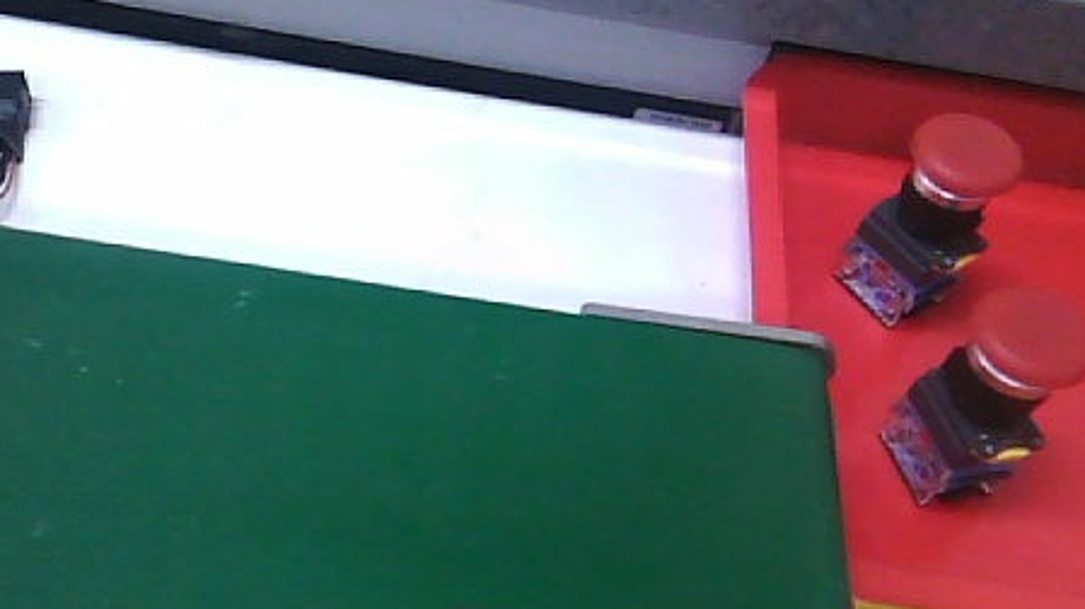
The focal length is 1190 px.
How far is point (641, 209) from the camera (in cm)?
49.0
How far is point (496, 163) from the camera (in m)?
0.498
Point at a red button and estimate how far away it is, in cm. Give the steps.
Location: (965, 153)
Edges: (916, 130), (1015, 180)
Apparent size = sqrt((1015 - 916)**2 + (180 - 130)**2) = 111 px
True size ~ 3.7 cm
Depth = focal length * true size / apparent size = 1190 * 3.7 / 111 = 39.7 cm
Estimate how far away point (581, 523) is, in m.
0.320
